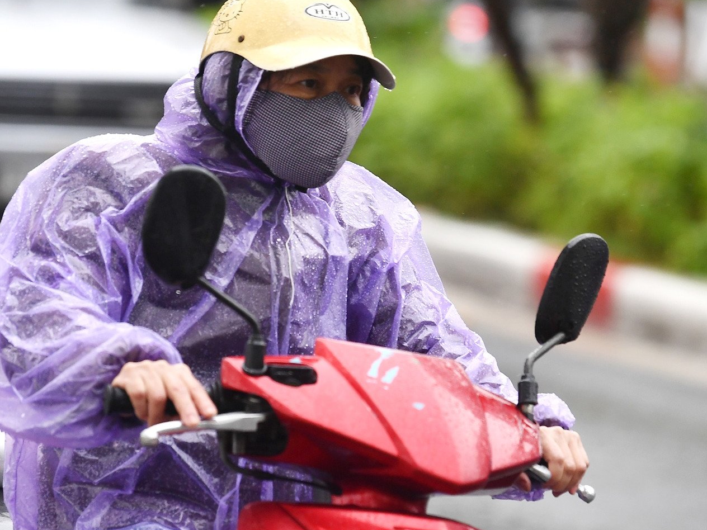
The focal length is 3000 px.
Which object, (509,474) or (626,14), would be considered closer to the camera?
(509,474)

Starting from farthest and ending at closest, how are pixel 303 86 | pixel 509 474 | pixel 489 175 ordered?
pixel 489 175
pixel 303 86
pixel 509 474

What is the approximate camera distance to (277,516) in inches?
168

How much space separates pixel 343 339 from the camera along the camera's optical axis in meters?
5.45

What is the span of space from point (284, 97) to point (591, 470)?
23.8 feet

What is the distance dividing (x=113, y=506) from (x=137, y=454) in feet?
0.31

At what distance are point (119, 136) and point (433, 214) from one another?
17.2 meters

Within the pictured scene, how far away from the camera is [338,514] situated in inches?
163

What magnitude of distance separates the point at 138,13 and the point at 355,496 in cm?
1455

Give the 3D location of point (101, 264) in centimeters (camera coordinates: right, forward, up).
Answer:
(-42, 500, 0)

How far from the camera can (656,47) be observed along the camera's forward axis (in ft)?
153

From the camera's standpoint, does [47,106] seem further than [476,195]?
No

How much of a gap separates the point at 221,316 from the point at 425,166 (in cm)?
1780

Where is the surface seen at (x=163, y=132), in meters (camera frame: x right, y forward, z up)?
(-0.34, 5.40, 0.24)

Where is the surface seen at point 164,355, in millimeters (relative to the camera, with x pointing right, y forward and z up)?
(-287, 4546, -137)

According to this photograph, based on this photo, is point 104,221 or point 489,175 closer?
point 104,221

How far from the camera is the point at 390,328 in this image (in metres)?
5.65

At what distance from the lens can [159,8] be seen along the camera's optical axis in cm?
1907

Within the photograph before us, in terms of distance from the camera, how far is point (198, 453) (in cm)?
494

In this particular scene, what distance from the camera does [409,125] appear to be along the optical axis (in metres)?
22.9

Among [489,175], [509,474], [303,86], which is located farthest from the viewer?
[489,175]

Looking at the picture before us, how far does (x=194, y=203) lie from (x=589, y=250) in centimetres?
89

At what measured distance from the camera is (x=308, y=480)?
4657 mm
